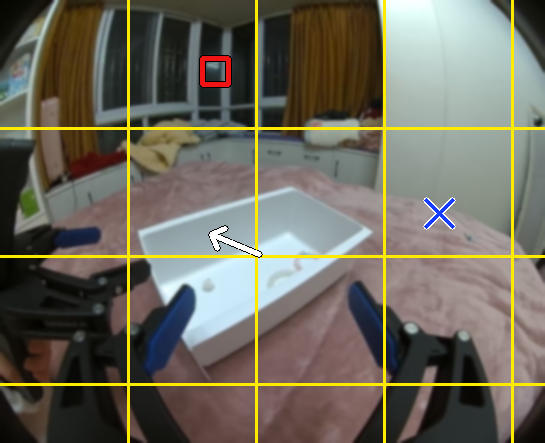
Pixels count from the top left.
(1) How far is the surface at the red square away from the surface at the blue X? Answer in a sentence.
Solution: The vector from the surface at the red square to the surface at the blue X has a length of 291.2 centimeters.
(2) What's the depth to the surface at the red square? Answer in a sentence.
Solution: Measured from the camera, the surface at the red square is 216.0 centimeters away.
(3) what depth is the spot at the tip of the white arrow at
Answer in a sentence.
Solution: In this image, the depth of the spot at the tip of the white arrow is roughly 31.4 centimeters.
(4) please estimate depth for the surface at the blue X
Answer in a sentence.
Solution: The estimated depth of the surface at the blue X from the camera is 55.3 centimeters.
